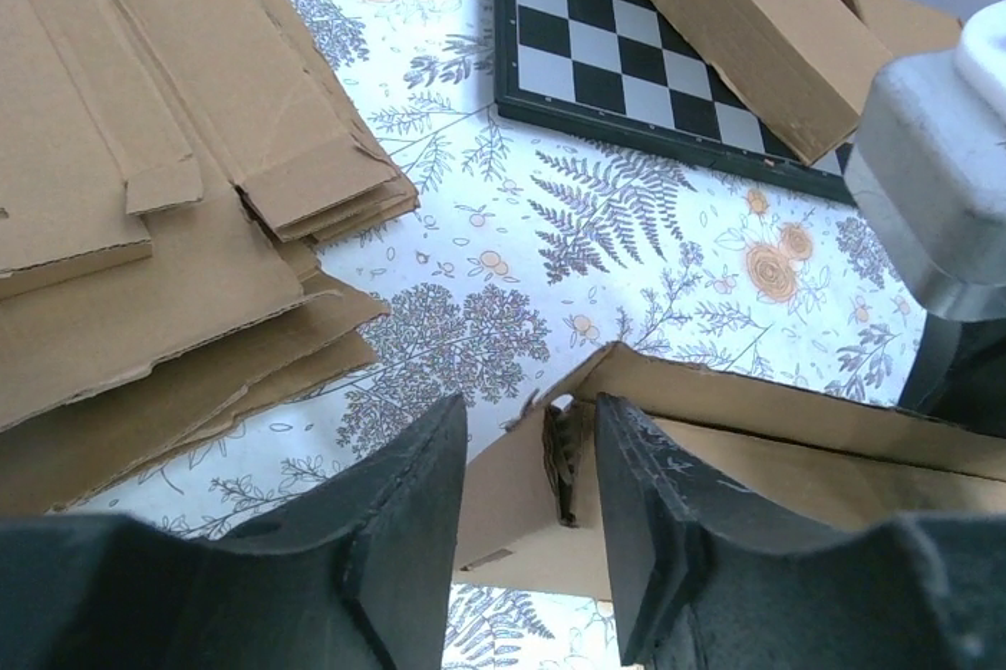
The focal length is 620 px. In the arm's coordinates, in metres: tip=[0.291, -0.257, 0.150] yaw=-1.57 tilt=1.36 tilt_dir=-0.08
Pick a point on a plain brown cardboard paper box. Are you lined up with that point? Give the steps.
Plain brown cardboard paper box: at (847, 461)
Spot straight below the gripper: (506, 431)
Gap right in the picture ≈ 0.099 m
Gap up in the picture ≈ -0.003 m
Picture right, in the arm's axes = (cos(yaw), sin(yaw)) = (cos(-1.57), sin(-1.57)) = (0.001, -1.000)
Picture up, in the arm's axes = (-sin(yaw), cos(yaw)) = (1.000, 0.001)
Move = gap right * picture right + gap up * picture up = 0.099 * (0.001, -1.000) + (-0.003) * (1.000, 0.001) = (-0.003, -0.099) m
New position = tip + move = (0.291, -0.257) + (-0.003, -0.099) = (0.288, -0.356) m
Distance to move = sqrt((-0.003)^2 + (-0.099)^2) = 0.099 m
Lined up (within 0.02 m)? 0.099 >= 0.02, so no
